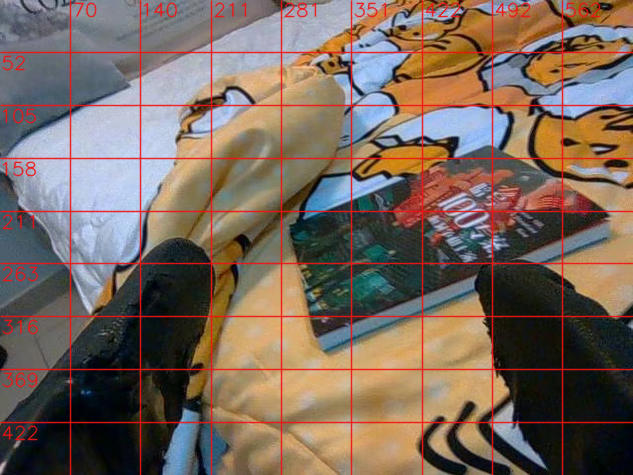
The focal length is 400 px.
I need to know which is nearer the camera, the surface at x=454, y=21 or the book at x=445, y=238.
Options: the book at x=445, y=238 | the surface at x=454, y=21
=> the book at x=445, y=238
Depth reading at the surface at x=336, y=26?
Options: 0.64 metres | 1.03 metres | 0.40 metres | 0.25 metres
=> 1.03 metres
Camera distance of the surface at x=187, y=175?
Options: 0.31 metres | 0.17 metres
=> 0.31 metres
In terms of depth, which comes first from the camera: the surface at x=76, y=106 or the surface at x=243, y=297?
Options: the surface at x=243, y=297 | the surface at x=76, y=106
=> the surface at x=243, y=297
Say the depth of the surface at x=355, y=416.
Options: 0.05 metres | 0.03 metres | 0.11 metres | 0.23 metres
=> 0.23 metres
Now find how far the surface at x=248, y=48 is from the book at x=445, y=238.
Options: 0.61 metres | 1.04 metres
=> 1.04 metres
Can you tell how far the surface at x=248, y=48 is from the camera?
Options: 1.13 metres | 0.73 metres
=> 1.13 metres
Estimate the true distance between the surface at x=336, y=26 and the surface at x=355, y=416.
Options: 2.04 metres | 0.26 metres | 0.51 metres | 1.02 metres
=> 1.02 metres
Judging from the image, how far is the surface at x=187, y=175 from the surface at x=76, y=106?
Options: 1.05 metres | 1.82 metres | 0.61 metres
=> 1.05 metres
